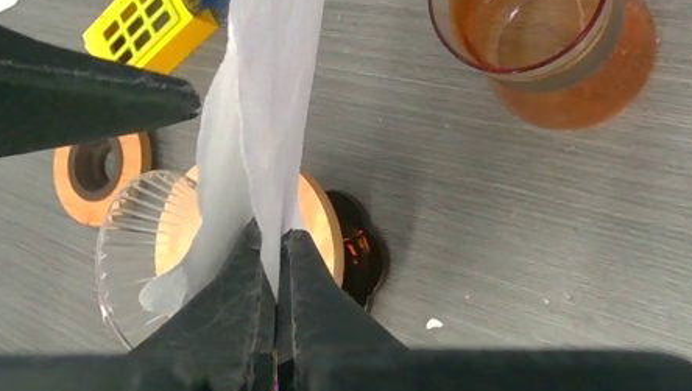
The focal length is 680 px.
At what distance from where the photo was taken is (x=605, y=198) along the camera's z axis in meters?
0.377

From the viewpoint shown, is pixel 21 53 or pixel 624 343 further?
pixel 624 343

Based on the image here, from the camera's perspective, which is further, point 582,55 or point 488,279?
point 488,279

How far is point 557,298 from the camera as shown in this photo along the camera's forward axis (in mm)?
387

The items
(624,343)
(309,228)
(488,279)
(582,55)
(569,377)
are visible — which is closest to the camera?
(569,377)

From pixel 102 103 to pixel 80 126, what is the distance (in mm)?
13

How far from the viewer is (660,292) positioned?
364mm

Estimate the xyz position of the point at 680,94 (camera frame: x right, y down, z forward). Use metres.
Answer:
(0.173, -0.053, 0.362)

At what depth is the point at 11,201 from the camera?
1.978 feet

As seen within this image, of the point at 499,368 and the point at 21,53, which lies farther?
the point at 21,53

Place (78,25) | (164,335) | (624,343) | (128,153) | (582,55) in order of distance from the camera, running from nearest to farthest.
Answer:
(164,335) → (582,55) → (624,343) → (128,153) → (78,25)

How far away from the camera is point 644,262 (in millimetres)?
368

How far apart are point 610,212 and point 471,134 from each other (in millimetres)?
88

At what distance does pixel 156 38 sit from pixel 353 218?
0.200 m

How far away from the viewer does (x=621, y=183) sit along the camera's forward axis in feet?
1.226

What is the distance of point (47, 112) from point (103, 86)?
0.055 feet

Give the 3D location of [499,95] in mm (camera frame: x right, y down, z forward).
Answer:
(87, -58, 394)

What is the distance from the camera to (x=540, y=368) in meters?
0.035

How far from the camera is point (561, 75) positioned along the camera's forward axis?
0.961 ft

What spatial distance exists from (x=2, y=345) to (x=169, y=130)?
0.899 ft

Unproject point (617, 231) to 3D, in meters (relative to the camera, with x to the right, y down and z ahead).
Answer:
(0.144, 0.019, 0.374)

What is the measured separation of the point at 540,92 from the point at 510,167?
0.287 feet

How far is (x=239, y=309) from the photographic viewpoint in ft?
0.312
